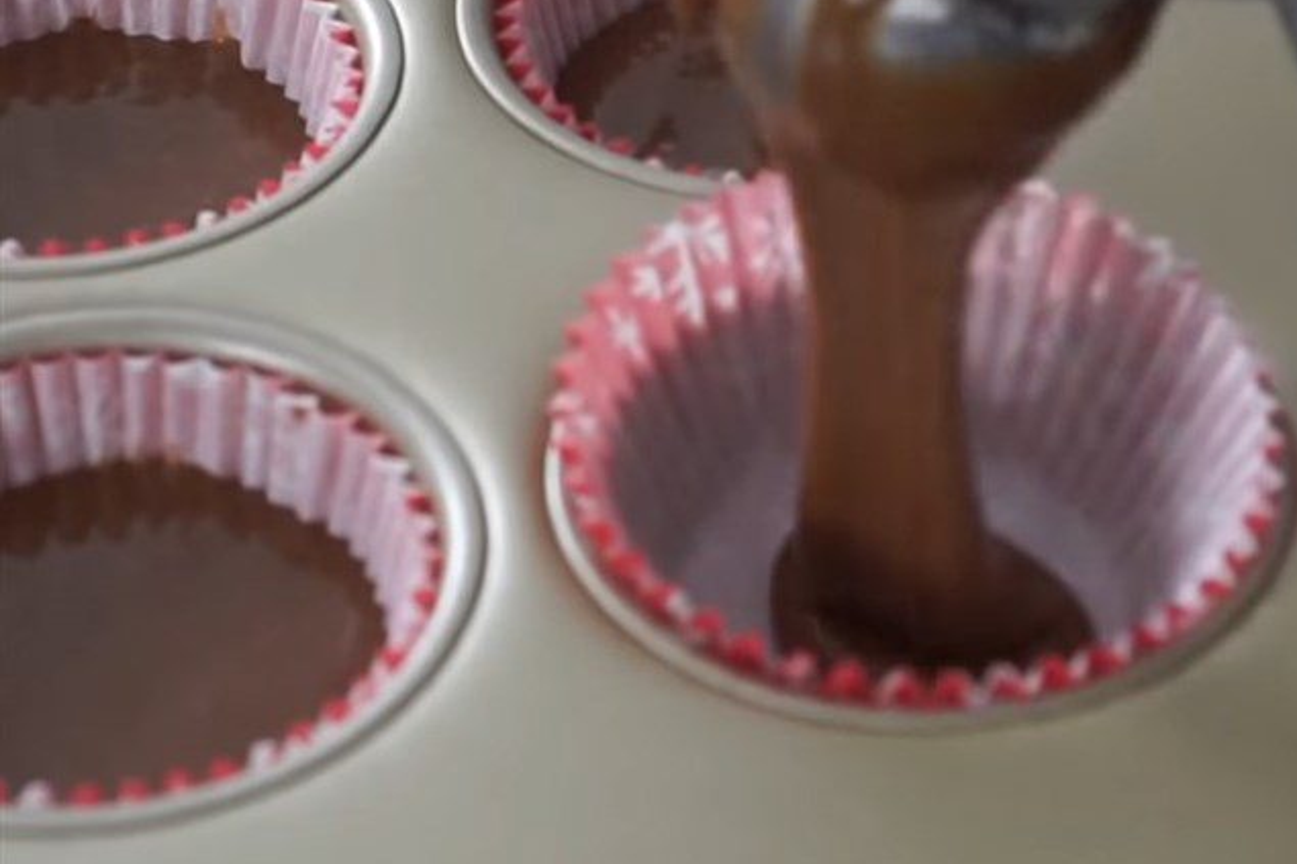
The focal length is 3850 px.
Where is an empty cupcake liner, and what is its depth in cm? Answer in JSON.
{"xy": [1046, 407], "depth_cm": 37.1}
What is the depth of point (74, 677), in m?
0.354
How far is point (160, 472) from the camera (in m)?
0.374
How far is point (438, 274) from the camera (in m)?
0.368
